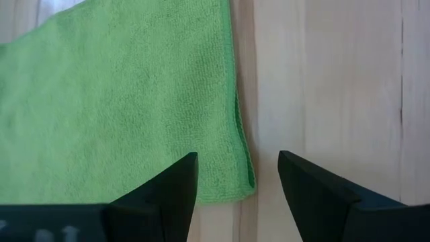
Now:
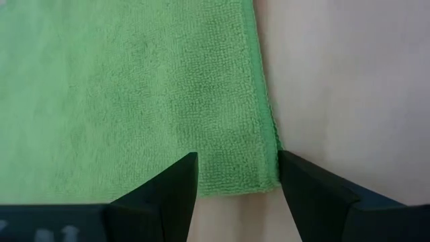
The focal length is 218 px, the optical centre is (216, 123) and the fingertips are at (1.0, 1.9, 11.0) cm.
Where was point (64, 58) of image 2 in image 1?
[79, 83]
